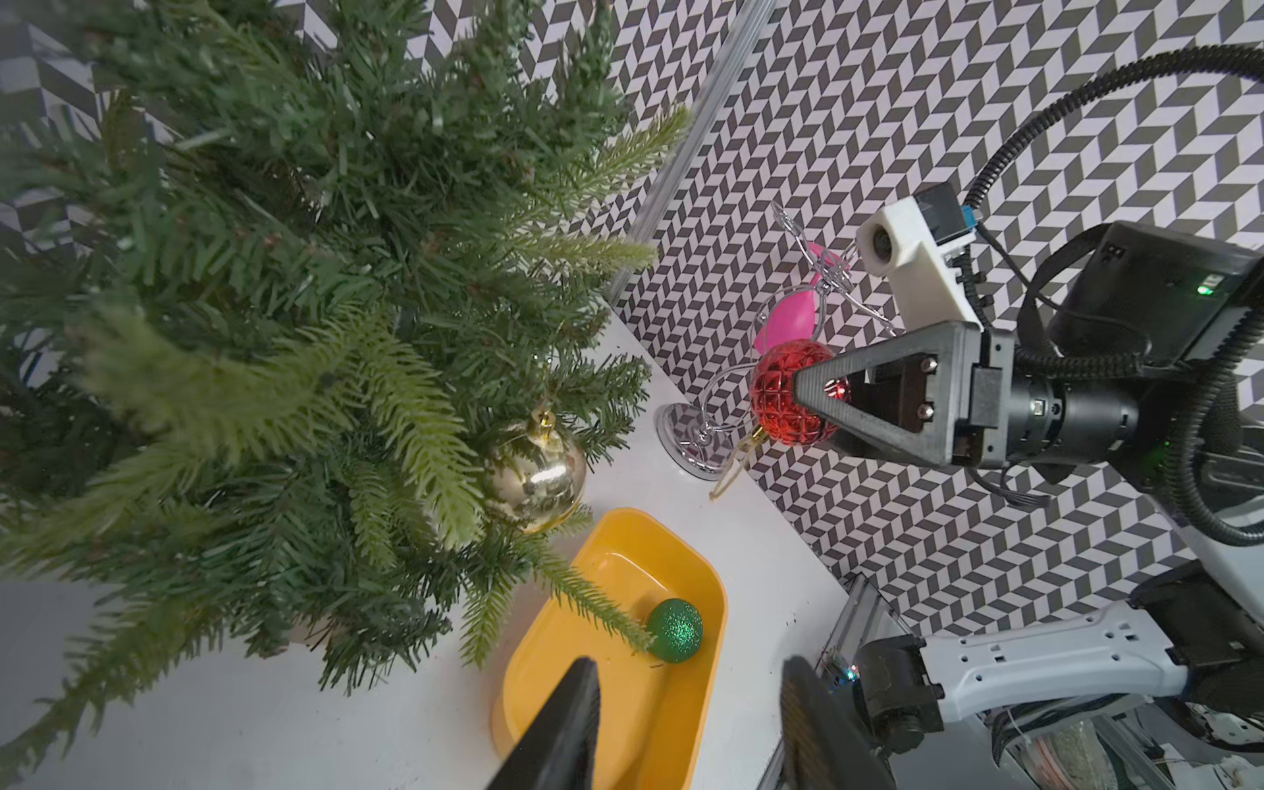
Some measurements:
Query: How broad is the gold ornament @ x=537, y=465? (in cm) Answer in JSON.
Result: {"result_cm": 4.7}
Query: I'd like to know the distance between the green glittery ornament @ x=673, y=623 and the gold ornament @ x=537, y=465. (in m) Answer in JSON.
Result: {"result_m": 0.303}
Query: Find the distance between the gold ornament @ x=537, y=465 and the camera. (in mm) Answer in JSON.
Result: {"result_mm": 206}
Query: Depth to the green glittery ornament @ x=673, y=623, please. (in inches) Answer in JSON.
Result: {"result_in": 17.4}
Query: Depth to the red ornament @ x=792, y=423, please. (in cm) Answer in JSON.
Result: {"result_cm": 23.6}
